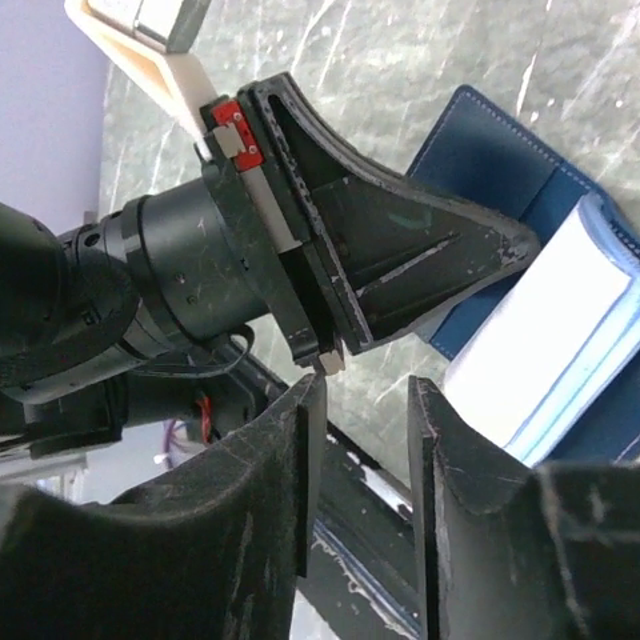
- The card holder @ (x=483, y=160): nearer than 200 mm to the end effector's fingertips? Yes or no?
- yes
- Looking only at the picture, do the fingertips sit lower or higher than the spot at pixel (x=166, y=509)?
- higher
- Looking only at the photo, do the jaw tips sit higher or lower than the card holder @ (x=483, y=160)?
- lower
